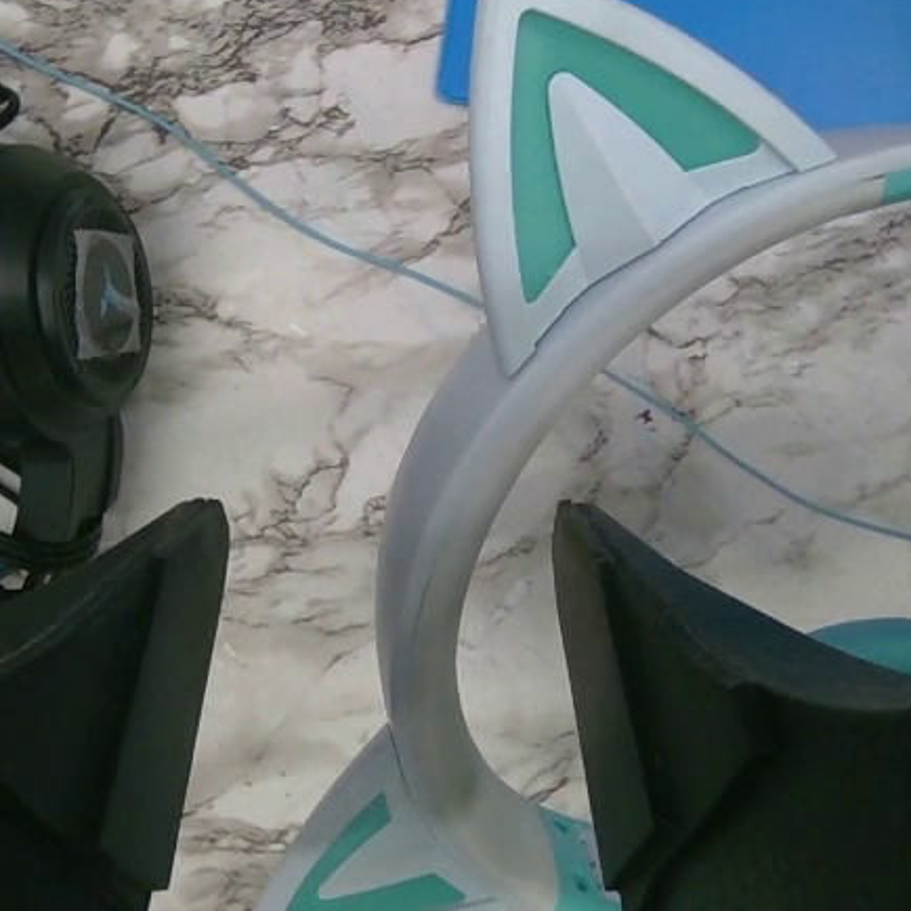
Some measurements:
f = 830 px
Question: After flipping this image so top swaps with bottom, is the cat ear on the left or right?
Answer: right

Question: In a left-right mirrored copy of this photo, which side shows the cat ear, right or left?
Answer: left

